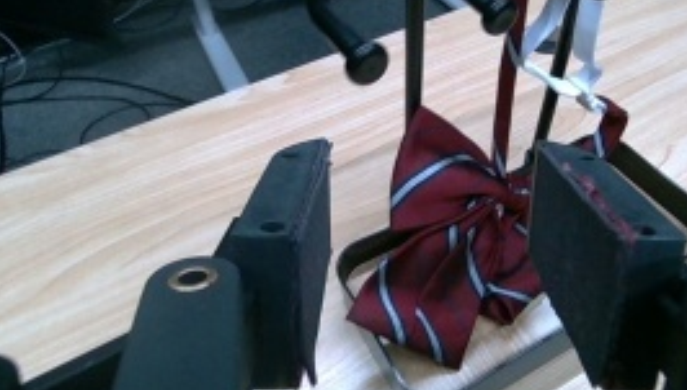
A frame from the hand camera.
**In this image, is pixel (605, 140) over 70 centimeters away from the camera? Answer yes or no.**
no

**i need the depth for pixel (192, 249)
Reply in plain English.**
In camera coordinates, pixel (192, 249) has a depth of 35.7 centimeters.

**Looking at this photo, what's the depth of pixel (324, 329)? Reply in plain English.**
The camera is separated from pixel (324, 329) by 31.2 centimeters.

